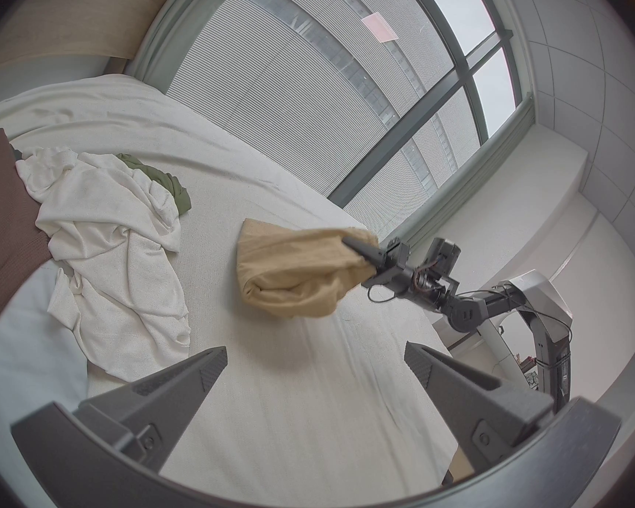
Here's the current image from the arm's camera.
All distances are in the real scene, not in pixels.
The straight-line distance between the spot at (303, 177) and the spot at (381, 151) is 0.61 metres.
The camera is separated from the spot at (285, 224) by 0.52 metres.
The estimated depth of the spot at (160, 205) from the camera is 0.20 metres.
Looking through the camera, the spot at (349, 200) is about 1.43 metres away.
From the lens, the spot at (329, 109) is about 1.02 metres away.
